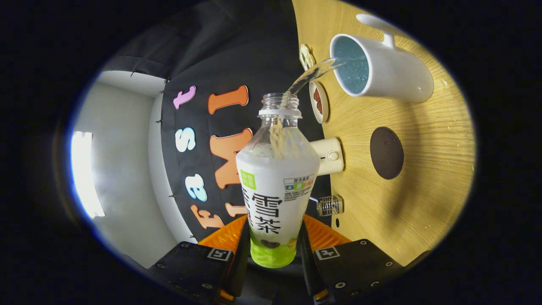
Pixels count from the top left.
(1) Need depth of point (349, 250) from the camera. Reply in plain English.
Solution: The depth is 6.0 cm.
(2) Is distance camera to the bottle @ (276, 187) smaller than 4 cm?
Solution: no
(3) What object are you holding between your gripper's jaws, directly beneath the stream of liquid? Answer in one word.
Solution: Bottle
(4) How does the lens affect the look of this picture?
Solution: Strong fisheye distortion with dark edges
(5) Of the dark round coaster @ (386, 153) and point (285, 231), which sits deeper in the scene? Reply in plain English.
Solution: The dark round coaster @ (386, 153), by depth.
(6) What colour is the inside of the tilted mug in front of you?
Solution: The inside of the mug is teal.
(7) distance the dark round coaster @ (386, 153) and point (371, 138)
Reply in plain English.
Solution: Estimated: 5.4 cm.
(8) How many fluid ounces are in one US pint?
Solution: There are 16 fluid ounces in one US pint.
